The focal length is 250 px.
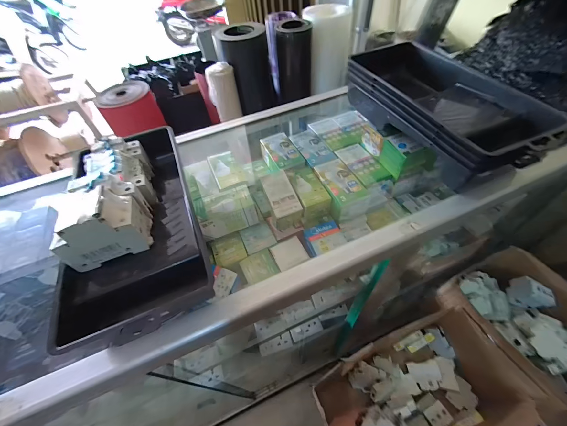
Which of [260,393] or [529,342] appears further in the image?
[260,393]

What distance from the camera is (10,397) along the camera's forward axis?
0.247 m

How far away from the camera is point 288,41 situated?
44.92 inches

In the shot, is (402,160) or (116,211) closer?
(116,211)

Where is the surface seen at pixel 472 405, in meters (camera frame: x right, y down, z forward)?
(0.512, 0.521, 0.681)

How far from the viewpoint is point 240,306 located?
29.1cm

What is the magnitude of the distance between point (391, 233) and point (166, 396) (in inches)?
49.80

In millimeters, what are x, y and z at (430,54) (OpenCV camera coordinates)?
(281, -303, 481)

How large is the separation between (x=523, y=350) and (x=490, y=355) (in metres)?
0.072

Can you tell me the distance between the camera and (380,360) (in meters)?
0.726

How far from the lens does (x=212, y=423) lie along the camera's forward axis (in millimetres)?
1122

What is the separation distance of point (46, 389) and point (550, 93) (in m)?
0.875

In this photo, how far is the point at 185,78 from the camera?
1.458 meters

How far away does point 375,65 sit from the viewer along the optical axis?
0.573 m

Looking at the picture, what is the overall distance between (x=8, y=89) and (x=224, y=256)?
1430 millimetres

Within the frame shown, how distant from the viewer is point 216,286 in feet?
1.392

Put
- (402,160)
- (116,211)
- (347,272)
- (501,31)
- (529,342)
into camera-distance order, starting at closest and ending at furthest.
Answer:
(116,211) < (347,272) < (402,160) < (501,31) < (529,342)

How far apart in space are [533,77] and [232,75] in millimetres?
1034

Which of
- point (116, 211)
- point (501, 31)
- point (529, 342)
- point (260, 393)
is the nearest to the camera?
point (116, 211)

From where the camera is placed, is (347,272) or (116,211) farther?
(347,272)

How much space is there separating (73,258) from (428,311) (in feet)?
3.263

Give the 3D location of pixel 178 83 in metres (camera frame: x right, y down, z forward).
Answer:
(-0.604, -0.744, 1.446)

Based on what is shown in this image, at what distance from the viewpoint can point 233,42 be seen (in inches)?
44.17
